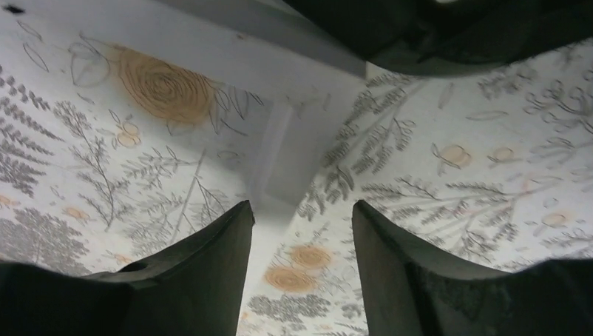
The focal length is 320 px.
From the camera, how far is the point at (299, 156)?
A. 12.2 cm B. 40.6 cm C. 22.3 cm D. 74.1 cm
A
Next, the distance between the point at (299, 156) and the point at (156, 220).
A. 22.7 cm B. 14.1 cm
B
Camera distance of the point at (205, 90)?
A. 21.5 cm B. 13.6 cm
B
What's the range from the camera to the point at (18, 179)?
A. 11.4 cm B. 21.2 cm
B
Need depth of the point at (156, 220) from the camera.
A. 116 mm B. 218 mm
B
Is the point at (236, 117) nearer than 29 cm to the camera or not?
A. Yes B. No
A
